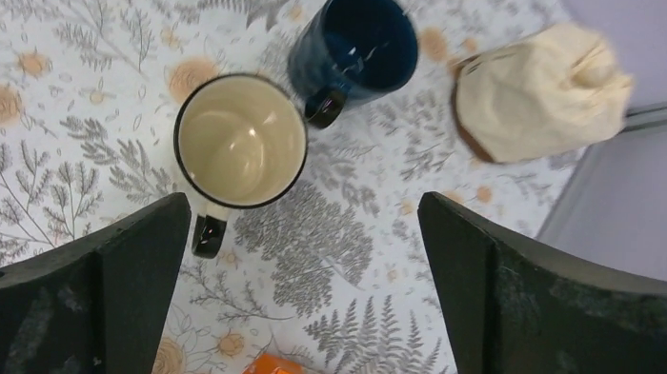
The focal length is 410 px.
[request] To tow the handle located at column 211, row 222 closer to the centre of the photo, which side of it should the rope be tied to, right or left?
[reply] Right.
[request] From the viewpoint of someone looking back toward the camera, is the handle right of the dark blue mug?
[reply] Yes.
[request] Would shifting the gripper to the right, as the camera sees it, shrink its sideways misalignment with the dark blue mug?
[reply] Yes.
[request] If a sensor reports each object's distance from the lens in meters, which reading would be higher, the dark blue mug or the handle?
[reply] The dark blue mug.
